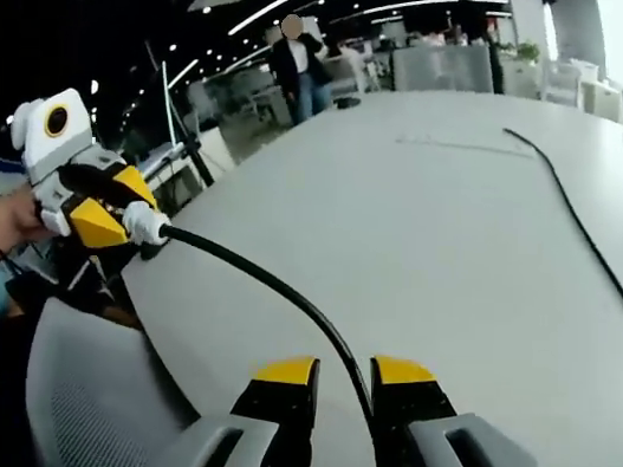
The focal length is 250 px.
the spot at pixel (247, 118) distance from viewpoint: 187.8 inches
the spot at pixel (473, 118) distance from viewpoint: 20.1 inches
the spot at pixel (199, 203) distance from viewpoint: 23.0 inches
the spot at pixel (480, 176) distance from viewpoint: 12.7 inches
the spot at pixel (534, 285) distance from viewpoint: 6.6 inches
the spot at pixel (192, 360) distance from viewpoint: 9.4 inches
